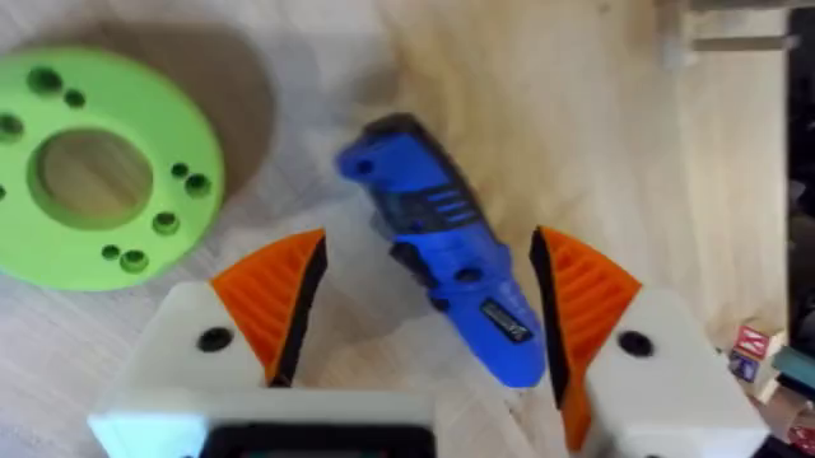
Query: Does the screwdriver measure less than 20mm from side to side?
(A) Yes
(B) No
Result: B
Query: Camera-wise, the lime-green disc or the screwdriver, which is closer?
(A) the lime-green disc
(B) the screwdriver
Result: A
